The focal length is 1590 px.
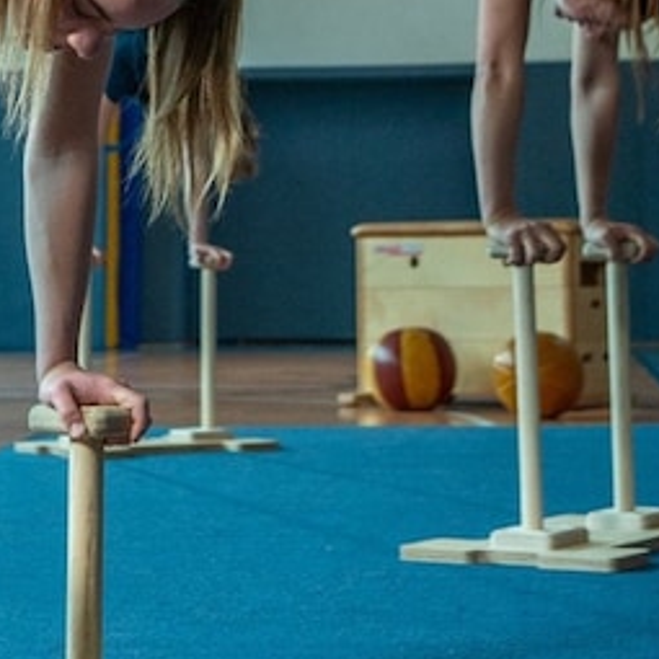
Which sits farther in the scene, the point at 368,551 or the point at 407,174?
the point at 407,174

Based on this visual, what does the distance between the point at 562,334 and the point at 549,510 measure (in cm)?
238

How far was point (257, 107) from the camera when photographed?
999 centimetres

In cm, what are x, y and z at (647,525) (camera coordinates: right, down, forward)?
(48, 29, 243)

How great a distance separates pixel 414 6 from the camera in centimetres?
961

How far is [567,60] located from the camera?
31.0 feet

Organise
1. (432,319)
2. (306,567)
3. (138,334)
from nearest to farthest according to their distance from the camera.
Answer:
1. (306,567)
2. (432,319)
3. (138,334)

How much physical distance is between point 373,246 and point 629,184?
176 inches

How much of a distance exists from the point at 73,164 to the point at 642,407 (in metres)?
3.61

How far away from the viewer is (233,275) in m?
10.1

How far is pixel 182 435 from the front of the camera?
3.74m

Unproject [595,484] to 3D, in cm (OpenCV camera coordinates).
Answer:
(52, 30, 314)

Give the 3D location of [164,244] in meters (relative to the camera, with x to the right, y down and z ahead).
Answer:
(-1.04, -0.54, 9.96)

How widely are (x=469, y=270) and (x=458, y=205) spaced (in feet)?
15.1

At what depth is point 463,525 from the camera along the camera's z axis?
2.59 metres

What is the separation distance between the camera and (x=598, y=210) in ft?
8.48

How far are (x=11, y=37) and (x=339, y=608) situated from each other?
91cm

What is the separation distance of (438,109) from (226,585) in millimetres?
8032

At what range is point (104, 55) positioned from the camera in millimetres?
1492

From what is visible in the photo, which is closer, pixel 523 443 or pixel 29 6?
pixel 29 6

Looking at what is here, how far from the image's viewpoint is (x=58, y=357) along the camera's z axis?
1.52 m

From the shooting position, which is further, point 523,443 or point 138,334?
point 138,334

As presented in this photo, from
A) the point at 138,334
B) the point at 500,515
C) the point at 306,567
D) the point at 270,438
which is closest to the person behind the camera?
the point at 306,567
